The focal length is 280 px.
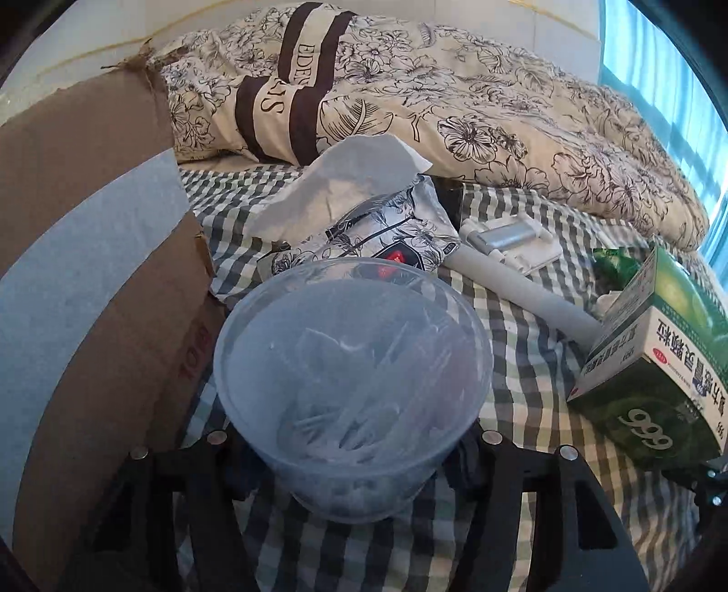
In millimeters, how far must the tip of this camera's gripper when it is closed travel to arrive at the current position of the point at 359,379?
60

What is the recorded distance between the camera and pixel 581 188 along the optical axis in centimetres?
25.2

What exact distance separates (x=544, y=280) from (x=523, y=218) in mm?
66

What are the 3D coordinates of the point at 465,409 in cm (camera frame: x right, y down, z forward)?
(2.9, 2.5, 6.6)

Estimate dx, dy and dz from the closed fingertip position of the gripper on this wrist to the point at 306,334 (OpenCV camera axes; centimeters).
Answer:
(-1.4, -2.8, -5.0)

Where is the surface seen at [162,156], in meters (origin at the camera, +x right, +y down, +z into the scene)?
(-0.067, -0.054, 0.070)

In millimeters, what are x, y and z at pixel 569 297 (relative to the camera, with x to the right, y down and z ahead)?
(173, -12, 177)

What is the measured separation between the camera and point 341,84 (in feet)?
1.284

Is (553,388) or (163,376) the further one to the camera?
(553,388)

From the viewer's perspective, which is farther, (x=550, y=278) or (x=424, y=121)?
(x=424, y=121)

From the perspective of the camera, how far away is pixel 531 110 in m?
0.304

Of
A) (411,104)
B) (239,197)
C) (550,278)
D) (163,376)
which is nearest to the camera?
(163,376)

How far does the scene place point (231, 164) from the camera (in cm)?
37.0

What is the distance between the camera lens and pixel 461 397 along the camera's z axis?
68mm

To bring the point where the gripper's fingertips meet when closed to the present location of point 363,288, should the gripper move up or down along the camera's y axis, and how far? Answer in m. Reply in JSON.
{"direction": "up", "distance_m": 0.042}

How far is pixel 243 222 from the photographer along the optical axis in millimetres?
211

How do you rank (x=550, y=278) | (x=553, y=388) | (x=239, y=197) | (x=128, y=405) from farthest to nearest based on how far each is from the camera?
1. (x=239, y=197)
2. (x=550, y=278)
3. (x=553, y=388)
4. (x=128, y=405)

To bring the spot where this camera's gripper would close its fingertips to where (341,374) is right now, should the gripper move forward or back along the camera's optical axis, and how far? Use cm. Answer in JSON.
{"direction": "back", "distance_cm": 5.6}

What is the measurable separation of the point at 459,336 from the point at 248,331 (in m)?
0.062

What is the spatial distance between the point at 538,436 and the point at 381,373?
10.2 centimetres

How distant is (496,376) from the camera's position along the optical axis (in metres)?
0.133

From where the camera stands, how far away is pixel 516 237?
199 mm

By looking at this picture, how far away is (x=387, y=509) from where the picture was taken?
80 mm

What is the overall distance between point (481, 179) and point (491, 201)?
50 millimetres

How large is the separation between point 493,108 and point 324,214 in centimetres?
37.8

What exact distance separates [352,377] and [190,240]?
0.086 meters

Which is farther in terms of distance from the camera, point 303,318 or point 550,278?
point 550,278
